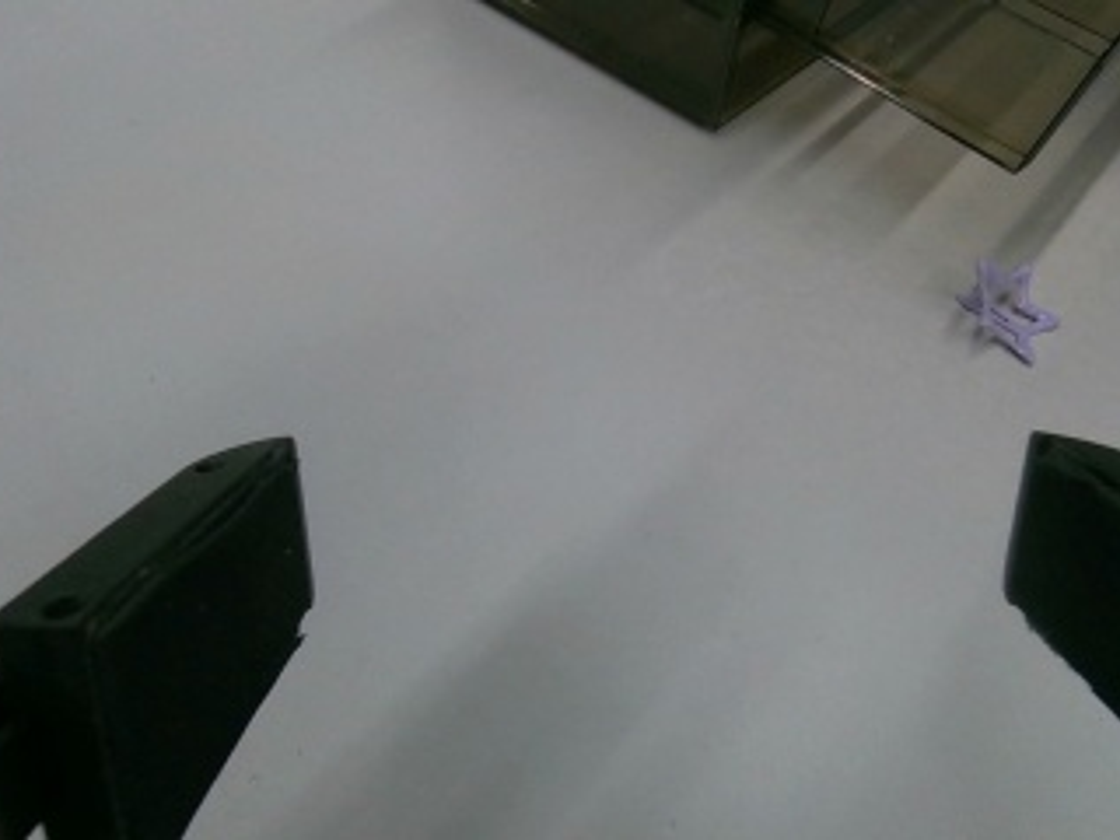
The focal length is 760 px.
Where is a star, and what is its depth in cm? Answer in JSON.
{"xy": [1013, 320], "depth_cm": 19.9}
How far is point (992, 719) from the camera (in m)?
0.143
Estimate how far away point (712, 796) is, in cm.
13.3
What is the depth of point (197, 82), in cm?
23.9
